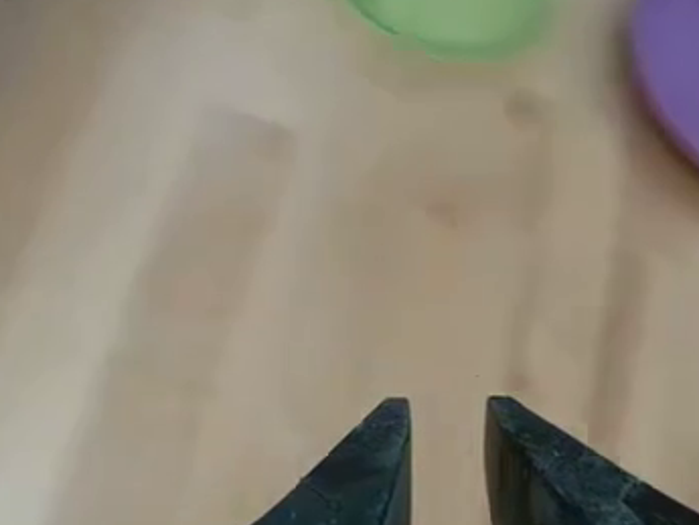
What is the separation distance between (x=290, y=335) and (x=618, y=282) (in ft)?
0.608

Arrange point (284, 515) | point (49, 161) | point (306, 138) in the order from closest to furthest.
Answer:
point (284, 515), point (49, 161), point (306, 138)

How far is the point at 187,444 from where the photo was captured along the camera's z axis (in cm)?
28.4

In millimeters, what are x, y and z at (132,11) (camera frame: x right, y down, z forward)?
(-108, -125, 345)

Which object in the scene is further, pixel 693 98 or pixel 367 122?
pixel 693 98

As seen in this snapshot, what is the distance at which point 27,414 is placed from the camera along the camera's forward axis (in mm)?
275

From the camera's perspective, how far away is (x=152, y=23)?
0.345 meters

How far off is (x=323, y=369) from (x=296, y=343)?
0.057 ft

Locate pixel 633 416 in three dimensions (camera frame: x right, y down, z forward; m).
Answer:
(0.150, 0.081, 0.332)

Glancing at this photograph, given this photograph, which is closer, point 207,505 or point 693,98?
point 207,505

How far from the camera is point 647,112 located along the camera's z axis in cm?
40.0

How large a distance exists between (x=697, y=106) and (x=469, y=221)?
0.177 metres

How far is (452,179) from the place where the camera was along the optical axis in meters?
0.355

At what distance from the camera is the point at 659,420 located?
13.20 inches

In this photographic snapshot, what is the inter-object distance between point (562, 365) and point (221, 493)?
0.590ft

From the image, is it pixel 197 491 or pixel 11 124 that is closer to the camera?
pixel 197 491

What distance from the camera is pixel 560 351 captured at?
1.101ft

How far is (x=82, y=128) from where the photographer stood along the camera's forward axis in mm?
320

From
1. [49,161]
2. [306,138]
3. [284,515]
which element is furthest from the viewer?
[306,138]

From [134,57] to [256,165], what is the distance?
79mm

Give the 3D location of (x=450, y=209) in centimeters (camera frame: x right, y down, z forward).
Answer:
(5.4, -2.8, 34.8)

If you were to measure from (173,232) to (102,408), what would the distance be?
3.35 inches

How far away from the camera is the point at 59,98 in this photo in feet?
1.058
